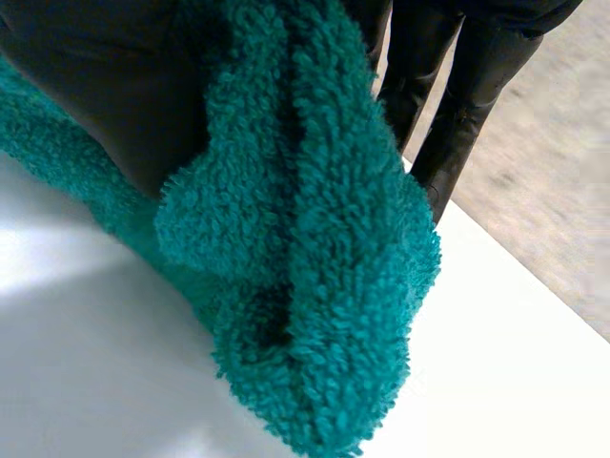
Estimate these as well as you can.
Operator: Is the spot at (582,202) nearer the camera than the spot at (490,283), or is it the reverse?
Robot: the spot at (490,283)
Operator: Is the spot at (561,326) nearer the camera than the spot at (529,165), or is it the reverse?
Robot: the spot at (561,326)
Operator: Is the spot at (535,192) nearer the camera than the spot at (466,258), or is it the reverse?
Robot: the spot at (466,258)
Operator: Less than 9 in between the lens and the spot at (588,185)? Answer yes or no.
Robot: no
